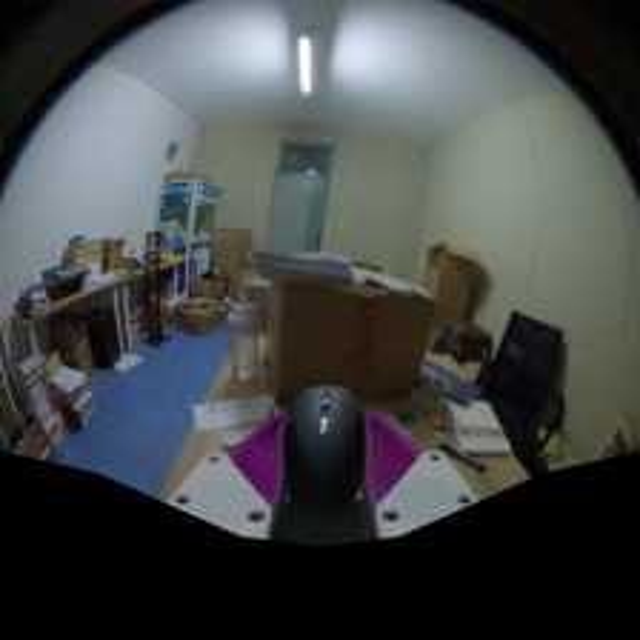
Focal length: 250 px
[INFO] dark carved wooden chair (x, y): No dark carved wooden chair in this image
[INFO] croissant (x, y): Not in frame
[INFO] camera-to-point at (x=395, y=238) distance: 3.72 meters
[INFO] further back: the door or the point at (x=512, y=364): The door
